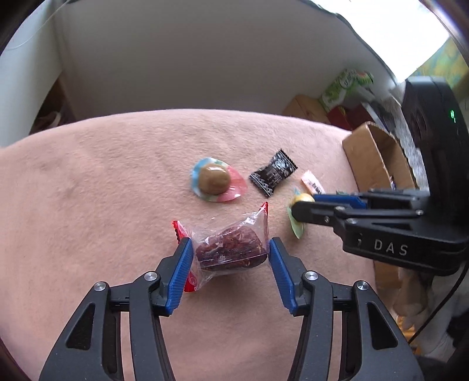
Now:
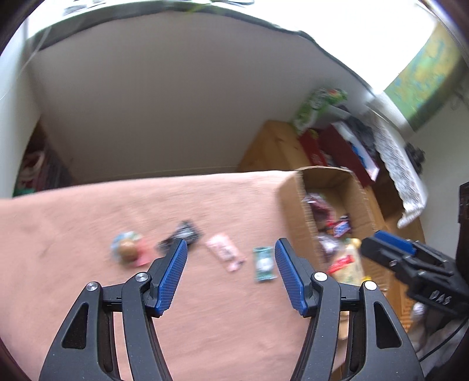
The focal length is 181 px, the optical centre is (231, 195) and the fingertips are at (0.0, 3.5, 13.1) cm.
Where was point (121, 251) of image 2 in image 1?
[211, 177]
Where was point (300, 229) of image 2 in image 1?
[370, 177]
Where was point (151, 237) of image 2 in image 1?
[241, 166]
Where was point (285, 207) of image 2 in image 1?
[350, 159]
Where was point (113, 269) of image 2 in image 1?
[189, 207]
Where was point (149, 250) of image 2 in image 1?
[242, 181]
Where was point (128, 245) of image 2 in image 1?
[220, 170]
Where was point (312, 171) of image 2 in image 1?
[371, 128]
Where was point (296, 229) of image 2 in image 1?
[367, 176]
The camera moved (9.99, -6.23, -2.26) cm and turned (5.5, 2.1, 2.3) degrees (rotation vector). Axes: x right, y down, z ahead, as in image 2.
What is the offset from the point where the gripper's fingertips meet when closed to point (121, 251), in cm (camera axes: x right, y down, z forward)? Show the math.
Same point in image 1: (211, 177)
Lens distortion: too large to triangulate
Depth ≈ 16.8 cm
Right of the camera ≈ -12.3 cm
Down from the camera ≈ 6.3 cm
From the fingertips = (right, down, depth) - fingertips = (-12.3, 6.3, 16.8) - (0.0, 3.5, 13.1) = (-12.3, 2.8, 3.7) cm
Would the fingertips close on that exact spot? no
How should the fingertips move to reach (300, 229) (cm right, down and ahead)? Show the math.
Same point in image 1: (370, 177)
Lens distortion: too large to triangulate
Depth ≈ 22.9 cm
Right of the camera ≈ 9.3 cm
Down from the camera ≈ 4.7 cm
From the fingertips = (right, down, depth) - fingertips = (9.3, 4.7, 22.9) - (0.0, 3.5, 13.1) = (9.3, 1.2, 9.8) cm
Would the fingertips close on that exact spot? no
